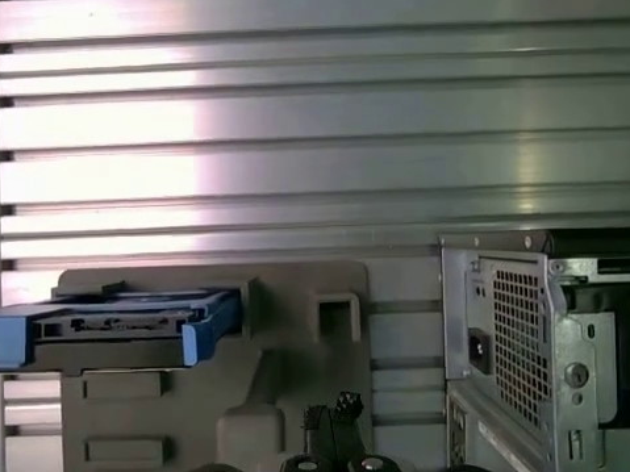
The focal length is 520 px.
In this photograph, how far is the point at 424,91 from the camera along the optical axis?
1.228 feet

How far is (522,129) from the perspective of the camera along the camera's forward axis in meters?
0.38

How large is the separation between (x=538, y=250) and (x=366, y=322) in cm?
17.5

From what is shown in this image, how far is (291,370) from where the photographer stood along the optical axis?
366 mm

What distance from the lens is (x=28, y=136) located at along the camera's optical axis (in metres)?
0.37

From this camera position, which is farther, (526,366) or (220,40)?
(220,40)

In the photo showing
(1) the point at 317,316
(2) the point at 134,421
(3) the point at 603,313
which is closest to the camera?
(3) the point at 603,313

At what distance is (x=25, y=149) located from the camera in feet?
1.21

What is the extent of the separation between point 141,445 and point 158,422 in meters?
0.02

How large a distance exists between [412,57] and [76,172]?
10.11 inches

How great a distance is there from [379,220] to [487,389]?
0.431ft

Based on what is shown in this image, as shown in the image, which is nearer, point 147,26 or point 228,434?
point 228,434

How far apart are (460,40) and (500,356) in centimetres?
22.4

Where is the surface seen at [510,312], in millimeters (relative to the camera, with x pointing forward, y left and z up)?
(278, -104, -40)

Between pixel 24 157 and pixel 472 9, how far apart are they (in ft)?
1.13

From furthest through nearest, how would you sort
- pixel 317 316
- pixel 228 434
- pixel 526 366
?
1. pixel 317 316
2. pixel 526 366
3. pixel 228 434

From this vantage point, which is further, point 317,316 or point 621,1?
point 621,1

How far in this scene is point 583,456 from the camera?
20.3 centimetres

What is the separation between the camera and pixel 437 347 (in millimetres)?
372

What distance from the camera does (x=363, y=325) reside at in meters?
0.37

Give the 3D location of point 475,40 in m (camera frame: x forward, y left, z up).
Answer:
(0.375, -0.116, 0.142)

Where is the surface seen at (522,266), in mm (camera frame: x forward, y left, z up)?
(252, -100, -14)

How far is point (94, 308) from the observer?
249mm
